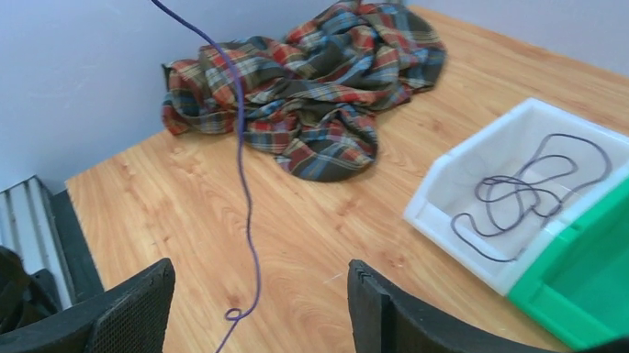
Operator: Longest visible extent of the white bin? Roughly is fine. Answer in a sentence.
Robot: The estimate for the length of the white bin is 19 centimetres.
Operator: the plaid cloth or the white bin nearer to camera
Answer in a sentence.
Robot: Of the two, the plaid cloth and the white bin, the one nearest the camera is the white bin.
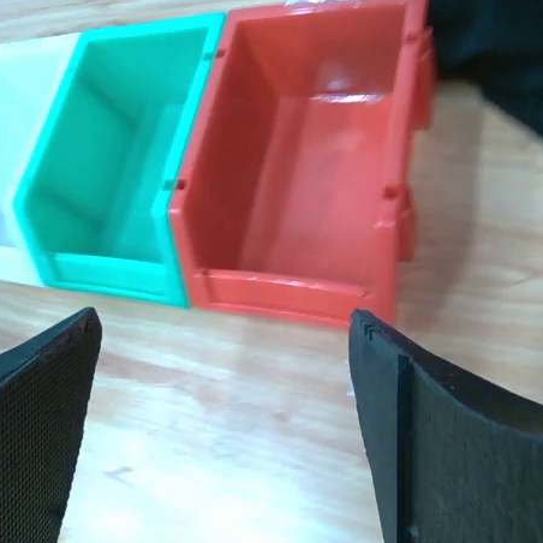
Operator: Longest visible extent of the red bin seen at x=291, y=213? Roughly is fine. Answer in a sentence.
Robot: The estimate for the length of the red bin seen at x=291, y=213 is 18 centimetres.
